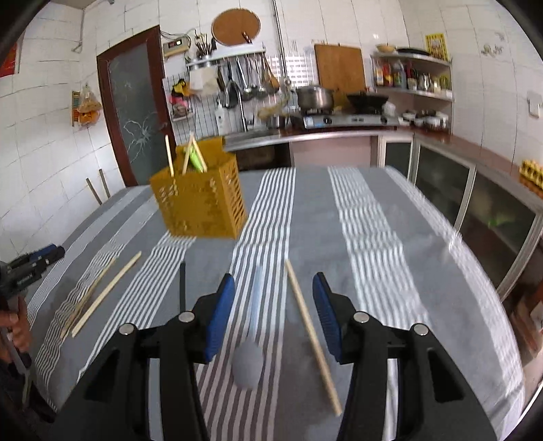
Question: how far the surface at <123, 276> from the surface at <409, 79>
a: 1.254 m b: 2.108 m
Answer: b

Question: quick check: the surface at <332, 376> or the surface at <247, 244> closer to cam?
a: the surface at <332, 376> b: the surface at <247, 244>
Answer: a

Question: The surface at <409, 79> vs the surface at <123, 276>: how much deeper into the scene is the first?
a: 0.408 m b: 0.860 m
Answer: b

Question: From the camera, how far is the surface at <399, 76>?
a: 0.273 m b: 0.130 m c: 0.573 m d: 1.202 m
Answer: d

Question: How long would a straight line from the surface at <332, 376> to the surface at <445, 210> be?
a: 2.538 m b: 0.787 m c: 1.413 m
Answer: c

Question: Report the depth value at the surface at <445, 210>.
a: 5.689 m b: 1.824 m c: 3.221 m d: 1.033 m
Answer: d

